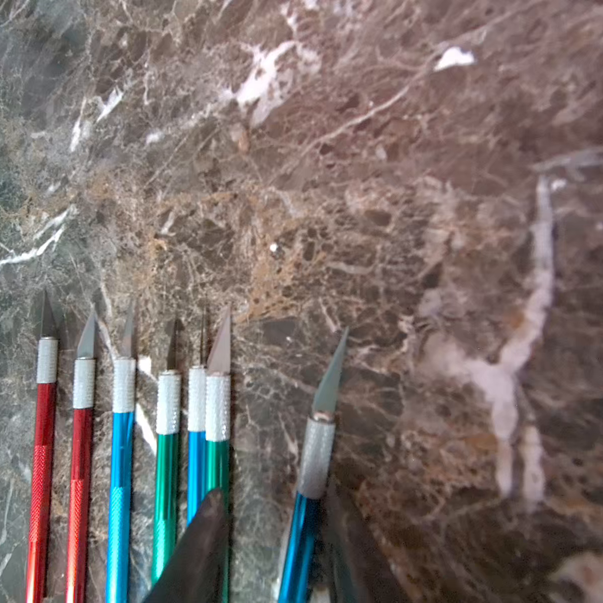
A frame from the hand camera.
the slanted blue knife seen at x=304, y=516 relative offset (hand frame) ... 0.009 metres right, 0.005 metres down, 0.001 metres back.
